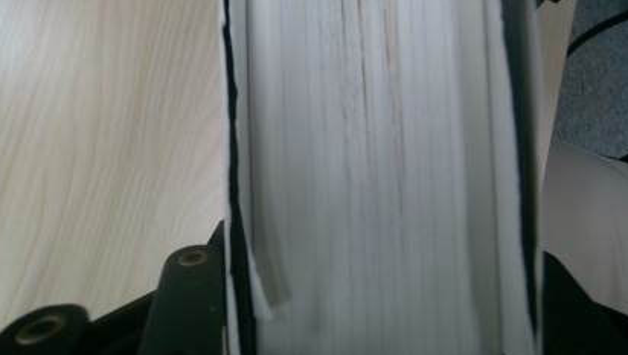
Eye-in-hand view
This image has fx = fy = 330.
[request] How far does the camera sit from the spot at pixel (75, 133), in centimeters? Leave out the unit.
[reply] 25.9
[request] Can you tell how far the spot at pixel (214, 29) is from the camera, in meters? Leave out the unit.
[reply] 0.267
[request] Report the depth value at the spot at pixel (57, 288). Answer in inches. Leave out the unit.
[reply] 9.7
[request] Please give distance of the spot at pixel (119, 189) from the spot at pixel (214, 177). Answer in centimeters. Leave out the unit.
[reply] 7.5
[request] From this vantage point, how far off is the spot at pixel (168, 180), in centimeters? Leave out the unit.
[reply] 25.4
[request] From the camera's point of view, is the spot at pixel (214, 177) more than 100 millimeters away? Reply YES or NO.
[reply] YES
